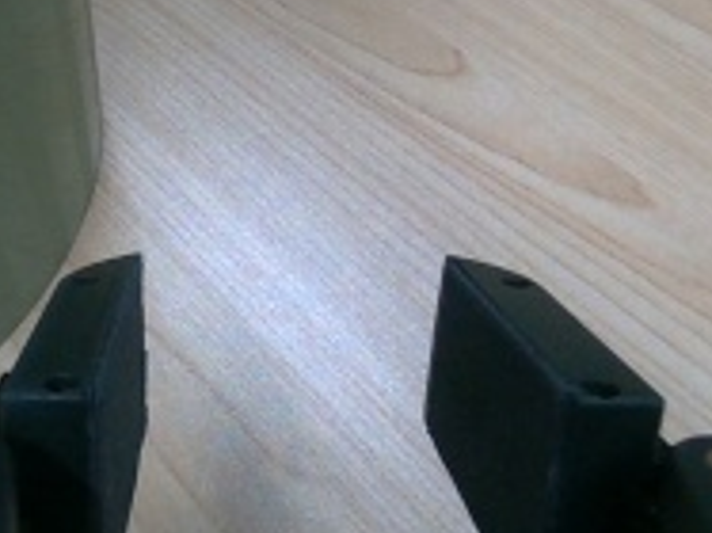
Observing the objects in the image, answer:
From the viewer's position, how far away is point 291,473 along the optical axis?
14.6 cm

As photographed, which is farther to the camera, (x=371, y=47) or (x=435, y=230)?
(x=371, y=47)

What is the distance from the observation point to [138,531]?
138 millimetres

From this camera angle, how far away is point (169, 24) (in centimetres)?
20.3

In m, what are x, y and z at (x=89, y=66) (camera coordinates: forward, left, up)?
(0.160, 0.053, 0.040)

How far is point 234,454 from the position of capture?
147 millimetres

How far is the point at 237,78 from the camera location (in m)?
0.20

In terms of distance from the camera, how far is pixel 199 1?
0.21 m

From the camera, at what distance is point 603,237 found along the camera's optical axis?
0.18 metres

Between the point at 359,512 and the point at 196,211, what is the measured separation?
71 mm

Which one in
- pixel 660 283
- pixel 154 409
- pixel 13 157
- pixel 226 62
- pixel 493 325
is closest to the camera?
pixel 493 325

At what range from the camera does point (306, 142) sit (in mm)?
187

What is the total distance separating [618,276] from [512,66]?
5.8 centimetres

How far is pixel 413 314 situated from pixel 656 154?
0.07 metres

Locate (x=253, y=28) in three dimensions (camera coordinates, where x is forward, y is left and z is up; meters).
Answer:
(0.204, 0.026, 0.059)

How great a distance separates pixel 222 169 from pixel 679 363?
98 mm

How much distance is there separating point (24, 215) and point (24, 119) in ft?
0.07

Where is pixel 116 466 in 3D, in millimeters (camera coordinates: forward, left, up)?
(79, 24, -20)

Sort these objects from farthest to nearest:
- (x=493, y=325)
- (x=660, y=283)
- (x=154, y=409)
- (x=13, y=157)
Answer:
1. (x=660, y=283)
2. (x=154, y=409)
3. (x=13, y=157)
4. (x=493, y=325)

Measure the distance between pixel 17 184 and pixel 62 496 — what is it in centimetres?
7.8

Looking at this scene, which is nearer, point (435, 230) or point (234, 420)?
point (234, 420)

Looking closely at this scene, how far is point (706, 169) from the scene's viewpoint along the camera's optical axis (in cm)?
19.1

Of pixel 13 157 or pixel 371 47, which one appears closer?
pixel 13 157
